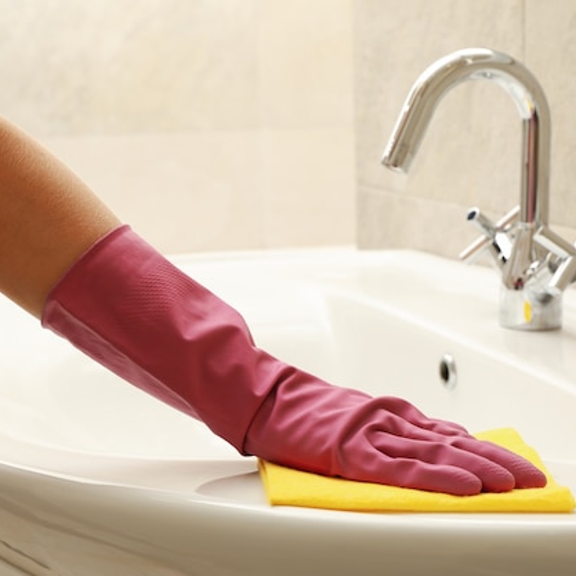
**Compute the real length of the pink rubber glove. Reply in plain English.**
A ruler laid along the pink rubber glove would read about 30cm.

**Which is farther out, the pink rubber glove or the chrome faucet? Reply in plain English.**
Of the pink rubber glove and the chrome faucet, the one with the larger depth is the chrome faucet.

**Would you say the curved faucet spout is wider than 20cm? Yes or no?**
no

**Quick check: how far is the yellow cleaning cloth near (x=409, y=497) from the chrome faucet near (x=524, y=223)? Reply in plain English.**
The segment joining the yellow cleaning cloth near (x=409, y=497) and the chrome faucet near (x=524, y=223) has a length of 49cm.

